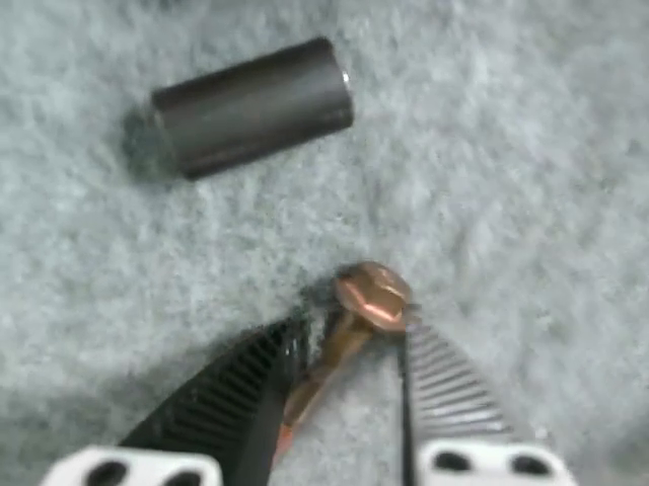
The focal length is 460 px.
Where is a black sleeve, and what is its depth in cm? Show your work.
Pixel: (255, 106)
Edge pixels: (170, 136), (348, 77)
Apparent span = √((348 - 170)² + (136 - 77)²) = 188 px
Physical span ≈ 3.5 cm
Depth = focal length · physical span / apparent span = 460 · 3.5 / 188 = 8.6 cm
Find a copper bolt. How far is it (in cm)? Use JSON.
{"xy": [370, 296], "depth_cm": 10.6}
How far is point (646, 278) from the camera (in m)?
0.13
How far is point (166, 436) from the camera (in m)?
0.08
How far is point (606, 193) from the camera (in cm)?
11.2
